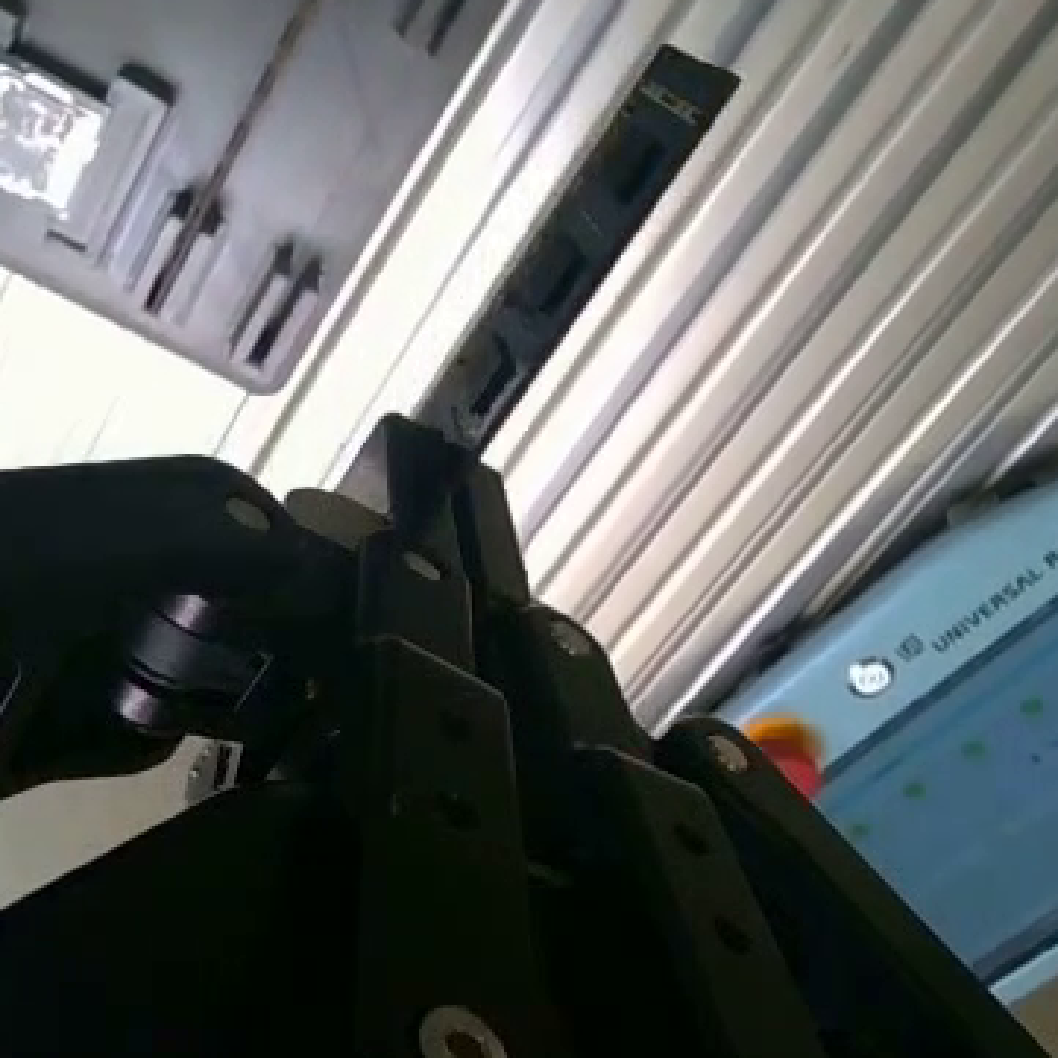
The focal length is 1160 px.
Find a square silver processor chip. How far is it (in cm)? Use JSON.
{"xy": [30, 127], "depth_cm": 33.8}
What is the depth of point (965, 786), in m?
0.46
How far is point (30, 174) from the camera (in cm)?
34.4
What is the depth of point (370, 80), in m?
0.35
